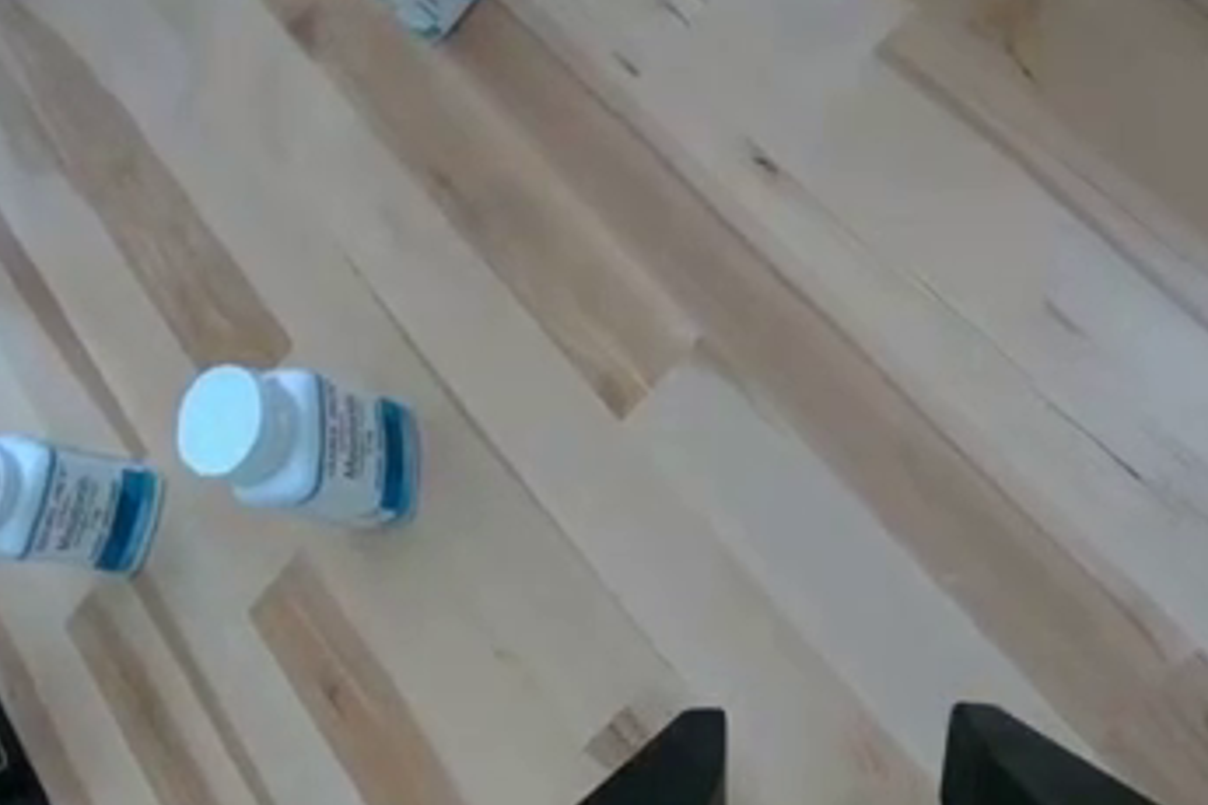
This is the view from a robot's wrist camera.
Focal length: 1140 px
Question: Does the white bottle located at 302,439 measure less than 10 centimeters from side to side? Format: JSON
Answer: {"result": true}

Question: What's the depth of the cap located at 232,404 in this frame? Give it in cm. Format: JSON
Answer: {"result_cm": 38.3}

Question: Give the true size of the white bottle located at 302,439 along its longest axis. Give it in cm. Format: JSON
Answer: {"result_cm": 8.5}

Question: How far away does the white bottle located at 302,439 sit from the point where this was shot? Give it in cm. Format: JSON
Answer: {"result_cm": 39.6}

